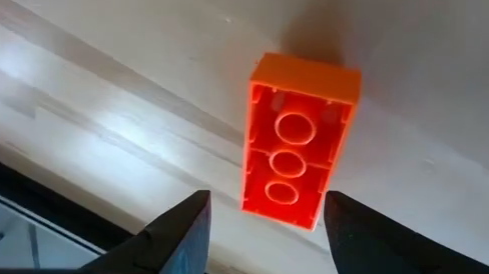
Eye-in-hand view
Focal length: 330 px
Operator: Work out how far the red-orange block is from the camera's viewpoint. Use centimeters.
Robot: That's 8.8 centimetres.
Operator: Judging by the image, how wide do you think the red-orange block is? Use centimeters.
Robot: About 2.9 centimetres.
